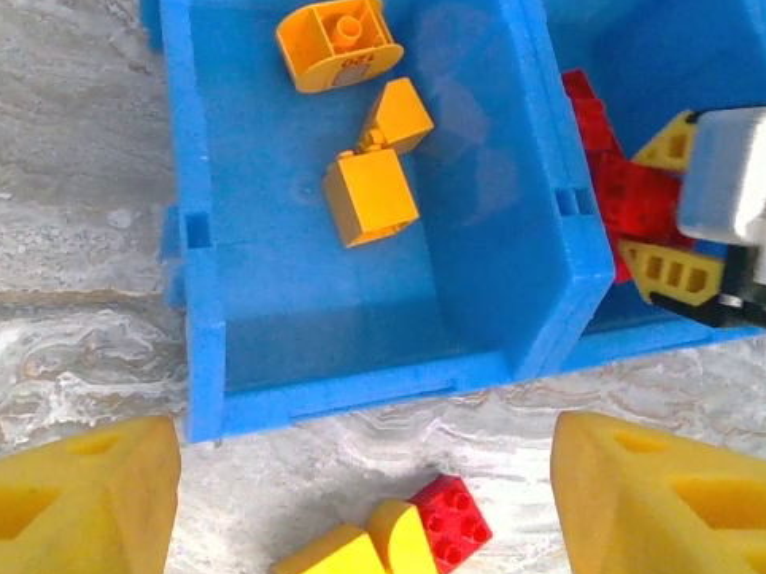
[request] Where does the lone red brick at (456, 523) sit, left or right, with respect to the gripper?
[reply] Right
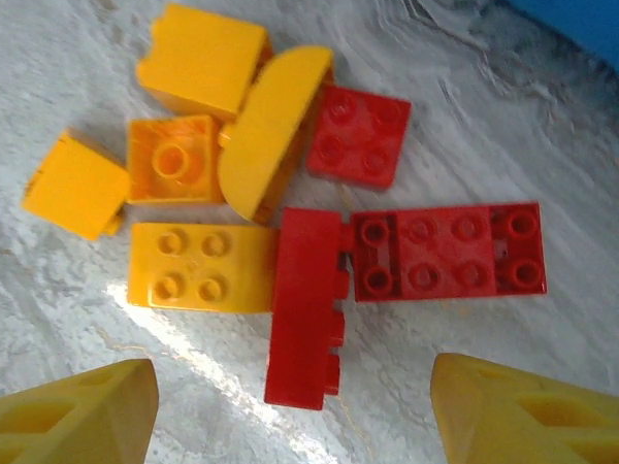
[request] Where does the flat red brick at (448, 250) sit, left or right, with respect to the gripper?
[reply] Right
